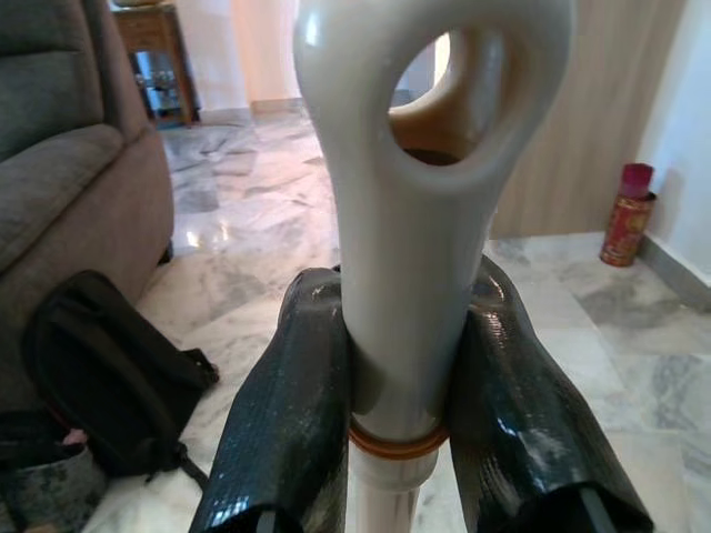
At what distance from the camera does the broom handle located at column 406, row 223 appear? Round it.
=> 6 cm.
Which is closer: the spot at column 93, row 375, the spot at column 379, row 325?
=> The spot at column 379, row 325, I think.
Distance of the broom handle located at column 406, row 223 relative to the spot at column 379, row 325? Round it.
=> Close to 2 cm.
